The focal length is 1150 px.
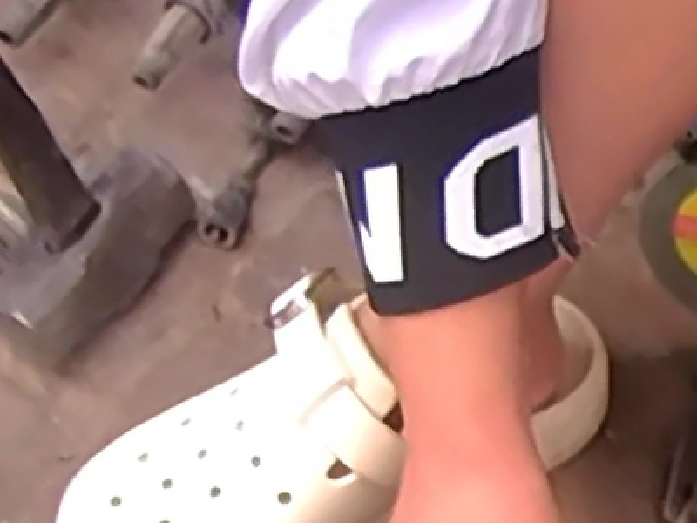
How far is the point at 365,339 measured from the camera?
0.44 metres

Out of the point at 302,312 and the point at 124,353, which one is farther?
the point at 124,353

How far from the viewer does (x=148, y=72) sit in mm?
612

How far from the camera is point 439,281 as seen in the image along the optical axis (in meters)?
0.33

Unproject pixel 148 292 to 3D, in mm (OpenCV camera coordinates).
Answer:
(-96, 15, 564)

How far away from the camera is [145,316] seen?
561 mm

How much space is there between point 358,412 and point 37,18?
32.5cm

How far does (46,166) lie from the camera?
0.51 m

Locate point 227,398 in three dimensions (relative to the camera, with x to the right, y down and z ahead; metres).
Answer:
(-0.050, 0.057, 0.478)

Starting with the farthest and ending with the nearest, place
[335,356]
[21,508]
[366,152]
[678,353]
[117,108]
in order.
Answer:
[117,108] > [678,353] > [21,508] > [335,356] > [366,152]

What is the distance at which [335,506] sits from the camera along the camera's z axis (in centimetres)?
44.3

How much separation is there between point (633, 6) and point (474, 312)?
0.10 meters

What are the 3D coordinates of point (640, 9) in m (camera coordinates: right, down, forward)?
(0.079, -0.068, 0.313)

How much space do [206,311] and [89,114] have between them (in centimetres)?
13.7

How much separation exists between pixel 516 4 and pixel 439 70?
0.089ft

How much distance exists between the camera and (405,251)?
0.33 metres

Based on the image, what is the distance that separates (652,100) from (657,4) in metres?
0.04

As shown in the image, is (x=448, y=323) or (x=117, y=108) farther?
(x=117, y=108)

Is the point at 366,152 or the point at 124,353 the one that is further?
the point at 124,353

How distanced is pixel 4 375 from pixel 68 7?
21.1cm

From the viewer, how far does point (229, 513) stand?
44.2cm

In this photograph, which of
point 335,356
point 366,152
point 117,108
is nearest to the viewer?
point 366,152

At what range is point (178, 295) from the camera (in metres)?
0.57
